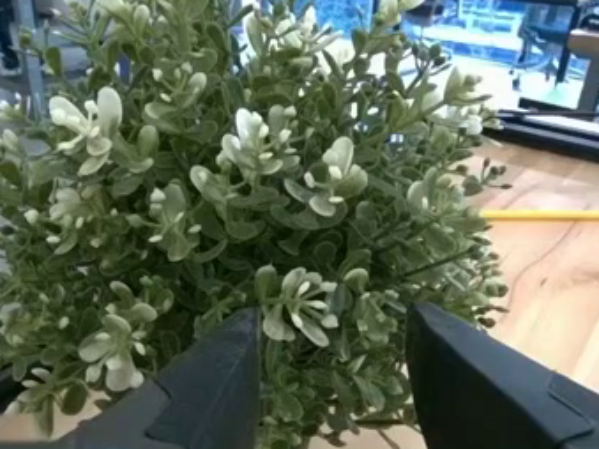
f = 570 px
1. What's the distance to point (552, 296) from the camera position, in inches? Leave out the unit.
16.9
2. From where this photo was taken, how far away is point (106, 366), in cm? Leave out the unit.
13.6
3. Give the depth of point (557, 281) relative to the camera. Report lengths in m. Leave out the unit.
0.447
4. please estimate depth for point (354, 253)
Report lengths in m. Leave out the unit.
0.148
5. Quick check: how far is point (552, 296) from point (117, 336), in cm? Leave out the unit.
37.6
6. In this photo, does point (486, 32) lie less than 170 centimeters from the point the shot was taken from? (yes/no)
no
